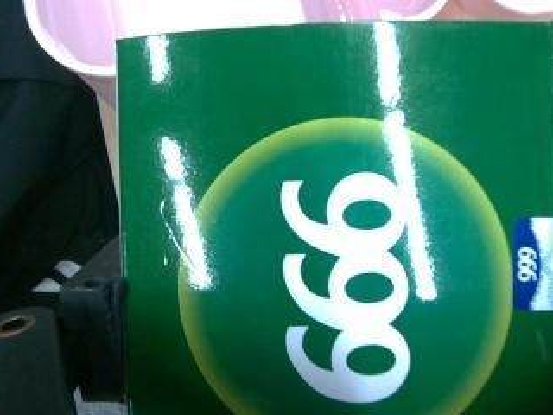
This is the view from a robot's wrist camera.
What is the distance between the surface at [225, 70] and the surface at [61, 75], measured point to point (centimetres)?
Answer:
24.7
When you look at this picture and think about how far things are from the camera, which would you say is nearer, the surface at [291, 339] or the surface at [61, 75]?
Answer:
surface at [291, 339]
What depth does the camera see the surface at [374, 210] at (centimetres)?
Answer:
6.4
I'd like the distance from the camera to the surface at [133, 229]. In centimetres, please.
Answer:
6.7
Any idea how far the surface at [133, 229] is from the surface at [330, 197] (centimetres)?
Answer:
3.5
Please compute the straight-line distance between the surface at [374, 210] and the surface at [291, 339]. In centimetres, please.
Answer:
2.7
